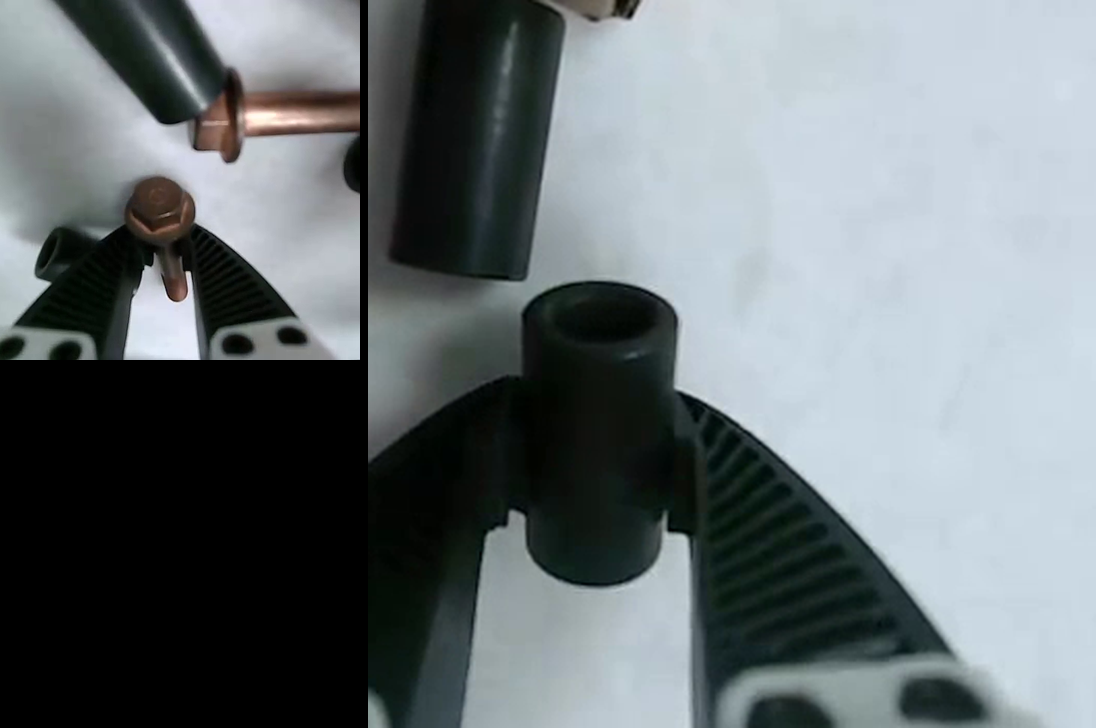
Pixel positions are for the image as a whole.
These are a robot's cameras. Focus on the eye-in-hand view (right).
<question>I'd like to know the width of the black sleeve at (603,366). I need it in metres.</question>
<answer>0.021m</answer>
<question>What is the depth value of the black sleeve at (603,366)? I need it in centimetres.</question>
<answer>10.7cm</answer>
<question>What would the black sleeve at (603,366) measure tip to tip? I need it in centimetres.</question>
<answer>3.9cm</answer>
